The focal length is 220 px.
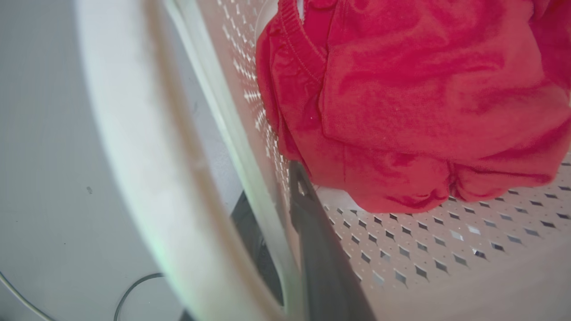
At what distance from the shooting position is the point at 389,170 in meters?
0.179

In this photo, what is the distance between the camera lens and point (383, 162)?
181mm

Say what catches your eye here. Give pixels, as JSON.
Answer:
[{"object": "red garment", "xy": [423, 102]}, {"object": "white handle", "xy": [134, 156]}]
